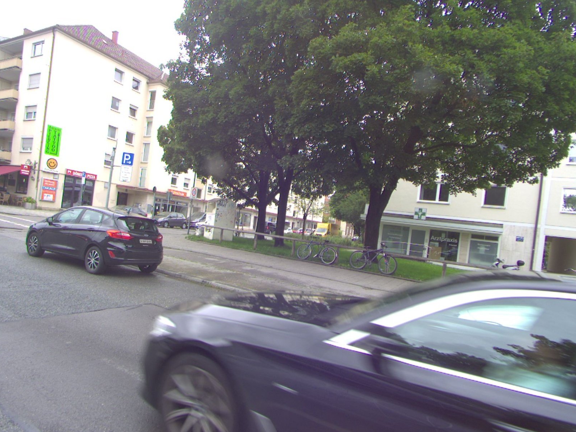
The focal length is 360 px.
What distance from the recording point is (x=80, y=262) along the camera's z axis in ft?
29.0

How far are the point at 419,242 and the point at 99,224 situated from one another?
23.4 metres

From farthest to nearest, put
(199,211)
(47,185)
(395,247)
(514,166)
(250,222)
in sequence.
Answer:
1. (250,222)
2. (199,211)
3. (47,185)
4. (395,247)
5. (514,166)

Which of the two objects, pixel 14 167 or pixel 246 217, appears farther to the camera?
pixel 246 217

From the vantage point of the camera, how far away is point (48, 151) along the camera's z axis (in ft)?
96.2

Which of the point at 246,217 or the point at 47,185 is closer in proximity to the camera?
the point at 47,185

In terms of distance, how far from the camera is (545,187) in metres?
23.6

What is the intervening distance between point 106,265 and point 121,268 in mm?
1491

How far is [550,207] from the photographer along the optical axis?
2341 cm

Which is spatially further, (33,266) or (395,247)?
(395,247)

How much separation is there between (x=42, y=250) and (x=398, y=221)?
22.9 meters

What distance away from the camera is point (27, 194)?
97.2 feet

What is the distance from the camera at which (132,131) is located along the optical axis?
36.7 m

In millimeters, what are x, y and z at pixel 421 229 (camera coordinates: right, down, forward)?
(9693, 1000, 26590)

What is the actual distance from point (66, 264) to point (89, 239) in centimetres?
138

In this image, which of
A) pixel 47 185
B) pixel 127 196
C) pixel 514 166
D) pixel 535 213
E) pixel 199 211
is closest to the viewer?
pixel 514 166

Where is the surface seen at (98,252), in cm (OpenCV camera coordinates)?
(-417, 76, 757)

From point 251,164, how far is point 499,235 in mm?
17612

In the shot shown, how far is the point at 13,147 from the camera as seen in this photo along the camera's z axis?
3117 cm

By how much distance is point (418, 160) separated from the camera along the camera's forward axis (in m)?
12.2

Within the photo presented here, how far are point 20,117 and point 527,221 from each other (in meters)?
41.2

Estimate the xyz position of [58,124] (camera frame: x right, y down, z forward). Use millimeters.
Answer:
(-19875, -7582, 29866)

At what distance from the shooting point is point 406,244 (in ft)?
88.5
